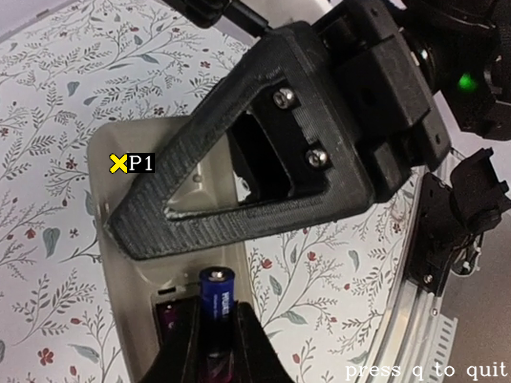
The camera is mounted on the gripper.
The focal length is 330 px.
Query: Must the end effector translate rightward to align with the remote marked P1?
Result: No.
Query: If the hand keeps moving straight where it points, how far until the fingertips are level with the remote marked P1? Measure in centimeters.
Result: 2.3 centimetres.
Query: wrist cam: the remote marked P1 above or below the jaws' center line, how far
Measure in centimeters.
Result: Up: 4.2 centimetres.
